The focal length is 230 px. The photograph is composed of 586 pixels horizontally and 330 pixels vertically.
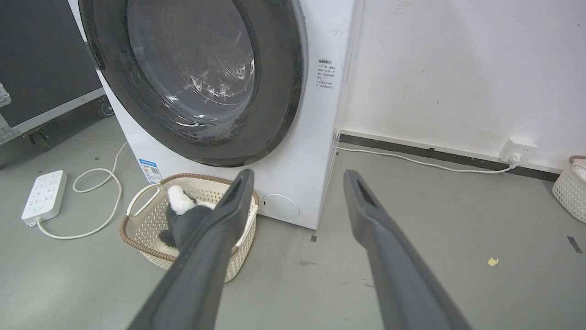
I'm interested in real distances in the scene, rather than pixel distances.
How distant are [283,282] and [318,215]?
0.628ft

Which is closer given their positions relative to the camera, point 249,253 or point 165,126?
point 165,126

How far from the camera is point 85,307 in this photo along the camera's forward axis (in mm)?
502

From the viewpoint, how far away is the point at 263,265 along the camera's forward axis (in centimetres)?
60.1

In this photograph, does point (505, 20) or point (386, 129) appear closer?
point (505, 20)

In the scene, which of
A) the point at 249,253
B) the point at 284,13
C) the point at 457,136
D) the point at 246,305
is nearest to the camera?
the point at 284,13

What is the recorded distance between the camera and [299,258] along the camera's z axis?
2.032 feet

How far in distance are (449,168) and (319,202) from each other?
69.2 centimetres

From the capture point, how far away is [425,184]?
86.3 cm

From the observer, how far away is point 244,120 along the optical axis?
0.45 meters

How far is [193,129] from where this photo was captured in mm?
524

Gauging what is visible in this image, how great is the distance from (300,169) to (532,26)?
2.745 feet

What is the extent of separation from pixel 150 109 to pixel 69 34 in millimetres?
873

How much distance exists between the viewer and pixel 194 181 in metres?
0.65

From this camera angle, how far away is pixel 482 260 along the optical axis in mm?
618

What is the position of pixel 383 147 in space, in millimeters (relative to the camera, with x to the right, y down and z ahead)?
(421, -67, 1019)

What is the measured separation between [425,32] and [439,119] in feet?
1.10

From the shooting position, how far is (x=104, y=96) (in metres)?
1.19

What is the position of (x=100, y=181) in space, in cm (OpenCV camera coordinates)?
(-72.7, 7.6, 83.4)

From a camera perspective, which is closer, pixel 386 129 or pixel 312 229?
pixel 312 229

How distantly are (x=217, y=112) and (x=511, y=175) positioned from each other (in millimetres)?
1164

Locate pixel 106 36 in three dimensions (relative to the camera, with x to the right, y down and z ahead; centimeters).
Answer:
(-38.9, -26.4, 45.6)

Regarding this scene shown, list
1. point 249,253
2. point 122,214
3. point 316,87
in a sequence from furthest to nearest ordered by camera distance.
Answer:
point 122,214
point 249,253
point 316,87
